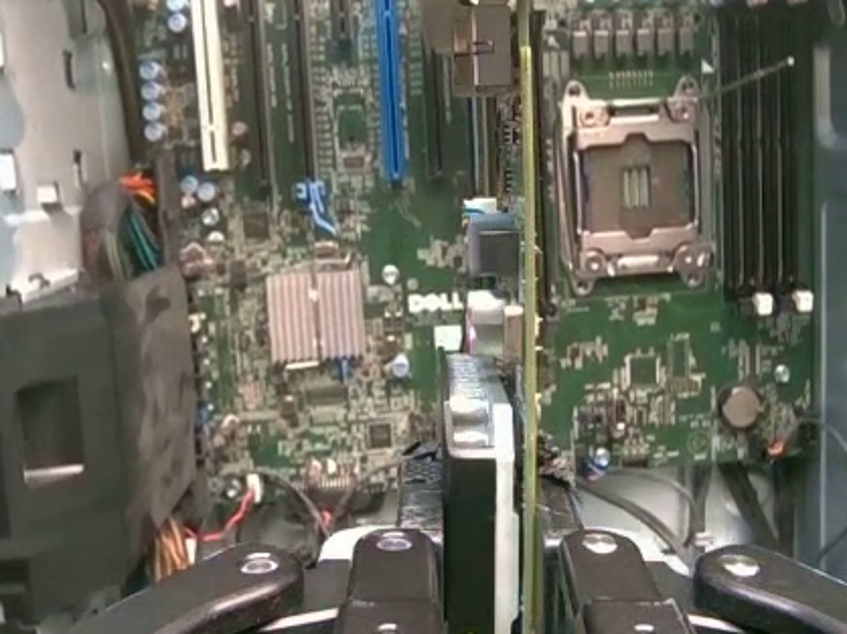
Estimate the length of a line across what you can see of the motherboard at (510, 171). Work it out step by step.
Real size ≈ 30.8 cm
Opposite edges: (172, 217), (807, 132)
Size in the image = √((807 - 172)² + (217 - 132)²) = 641 px
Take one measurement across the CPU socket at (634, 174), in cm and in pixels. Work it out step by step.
Real size ≈ 8.4 cm
Opposite edges: (631, 100), (638, 274)
Size in the image = √((638 - 631)² + (274 - 100)²) = 174 px
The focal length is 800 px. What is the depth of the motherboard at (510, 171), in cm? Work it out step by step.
Distance from the camera = focal length · real size / size in the image = 800 · 30.8 / 641 = 38.4 cm
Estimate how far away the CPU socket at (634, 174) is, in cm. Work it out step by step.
Distance from the camera = focal length · real size / size in the image = 800 · 8.4 / 174 = 38.6 cm
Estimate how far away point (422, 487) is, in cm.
13.7
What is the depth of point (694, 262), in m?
0.39
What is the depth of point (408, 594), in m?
0.09
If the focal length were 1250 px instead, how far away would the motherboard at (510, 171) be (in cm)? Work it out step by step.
Distance from the camera = focal length · real size / size in the image = 1250 · 30.8 / 641 = 60.1 cm
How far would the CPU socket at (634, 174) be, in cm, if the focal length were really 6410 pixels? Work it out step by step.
Distance from the camera = focal length · real size / size in the image = 6410 · 8.4 / 174 = 309.4 cm
